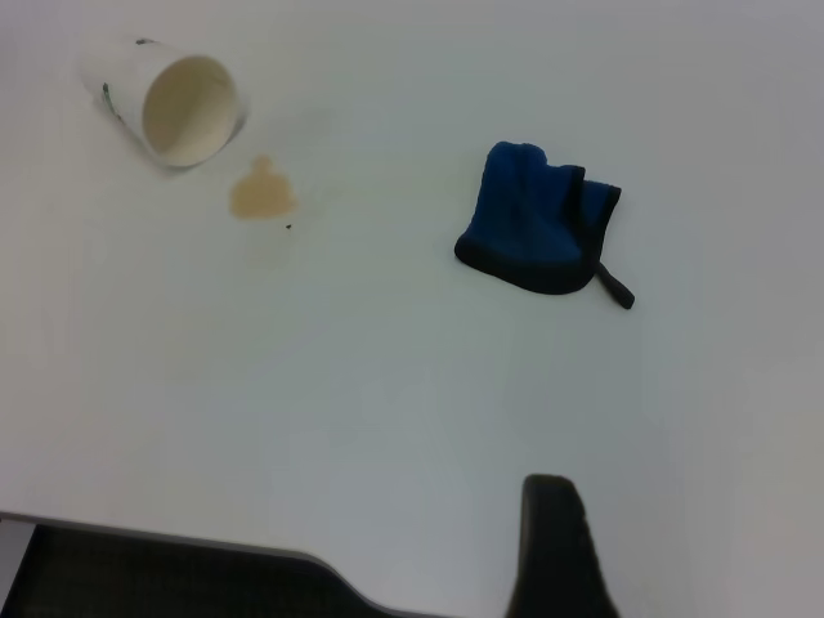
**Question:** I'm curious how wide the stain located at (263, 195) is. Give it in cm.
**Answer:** 5.1cm

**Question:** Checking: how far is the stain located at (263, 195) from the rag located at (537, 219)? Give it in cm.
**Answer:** 21.5cm

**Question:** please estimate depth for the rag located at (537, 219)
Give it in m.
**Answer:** 0.577m

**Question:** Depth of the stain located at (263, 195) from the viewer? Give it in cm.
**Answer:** 62.0cm

